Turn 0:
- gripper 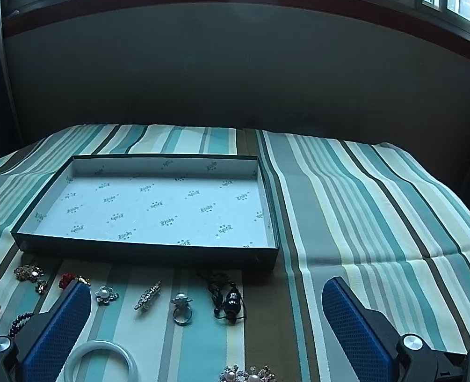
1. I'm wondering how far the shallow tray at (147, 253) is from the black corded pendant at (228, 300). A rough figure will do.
10 cm
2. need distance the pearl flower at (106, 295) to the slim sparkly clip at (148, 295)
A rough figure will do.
The distance is about 5 cm.
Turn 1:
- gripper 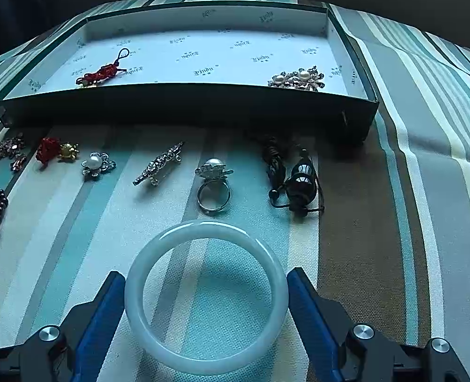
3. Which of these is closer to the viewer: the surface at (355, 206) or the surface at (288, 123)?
The surface at (355, 206), I think.
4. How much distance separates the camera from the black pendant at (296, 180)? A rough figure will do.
The camera is 16 cm from the black pendant at (296, 180).
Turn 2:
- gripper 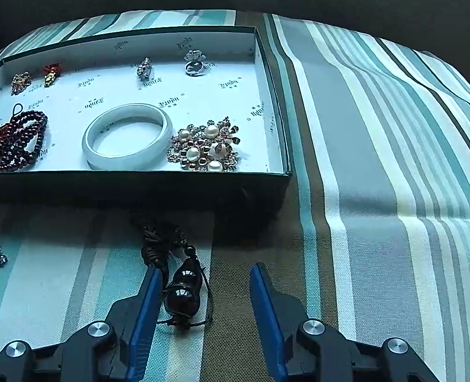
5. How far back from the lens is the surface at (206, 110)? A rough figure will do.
Somewhere near 23 cm.
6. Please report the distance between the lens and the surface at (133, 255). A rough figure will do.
About 15 cm from the camera.
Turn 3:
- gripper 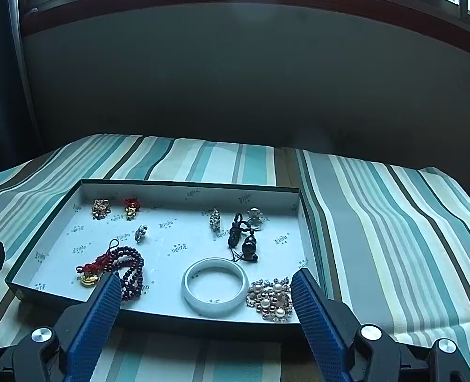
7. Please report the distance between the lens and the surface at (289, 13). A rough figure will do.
66 cm or so.
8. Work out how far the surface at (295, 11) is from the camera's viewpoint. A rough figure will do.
I'd estimate 65 cm.
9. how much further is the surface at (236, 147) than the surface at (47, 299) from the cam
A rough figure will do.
38 cm farther.
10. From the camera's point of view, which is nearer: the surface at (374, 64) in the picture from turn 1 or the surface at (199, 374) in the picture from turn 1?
That would be the surface at (199, 374) in the picture from turn 1.
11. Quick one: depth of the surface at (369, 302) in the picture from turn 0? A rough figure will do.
About 28 cm.
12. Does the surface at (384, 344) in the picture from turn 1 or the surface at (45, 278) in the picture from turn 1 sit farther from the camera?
The surface at (45, 278) in the picture from turn 1.
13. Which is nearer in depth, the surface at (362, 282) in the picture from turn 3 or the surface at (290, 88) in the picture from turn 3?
I'd say the surface at (362, 282) in the picture from turn 3.
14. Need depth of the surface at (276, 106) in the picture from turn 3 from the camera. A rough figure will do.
Looks like 80 cm.
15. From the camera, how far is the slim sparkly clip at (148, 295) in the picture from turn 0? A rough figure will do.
Roughly 27 cm.
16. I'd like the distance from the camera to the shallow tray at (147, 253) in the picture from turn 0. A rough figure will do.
It's 29 cm away.
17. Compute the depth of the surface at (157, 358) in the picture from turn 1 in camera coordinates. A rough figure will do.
The depth is 10 cm.
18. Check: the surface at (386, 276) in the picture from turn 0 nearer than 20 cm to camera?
no
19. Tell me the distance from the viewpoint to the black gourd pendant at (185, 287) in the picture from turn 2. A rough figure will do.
Estimated at 13 cm.
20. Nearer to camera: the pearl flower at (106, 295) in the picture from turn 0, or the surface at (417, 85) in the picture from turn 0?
Closer: the pearl flower at (106, 295) in the picture from turn 0
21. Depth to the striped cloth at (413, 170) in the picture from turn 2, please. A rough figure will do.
Somewhere near 20 cm.
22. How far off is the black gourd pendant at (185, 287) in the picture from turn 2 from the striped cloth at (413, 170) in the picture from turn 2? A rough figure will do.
approx 20 cm
